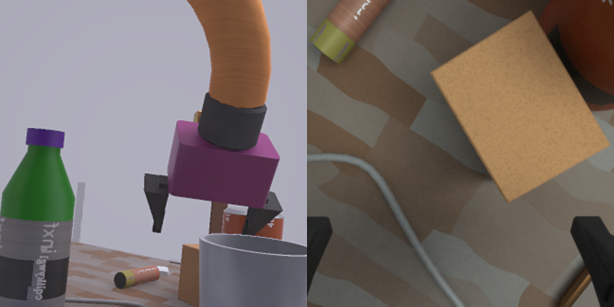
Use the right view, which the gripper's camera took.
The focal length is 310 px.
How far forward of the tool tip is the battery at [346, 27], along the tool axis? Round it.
Still 10 cm.
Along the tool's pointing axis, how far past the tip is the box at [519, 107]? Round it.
3 cm ahead.
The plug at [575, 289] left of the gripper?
nope
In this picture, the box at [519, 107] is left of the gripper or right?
My answer: right.
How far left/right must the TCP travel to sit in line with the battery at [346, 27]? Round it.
6 cm to the left to line up with the battery at [346, 27].
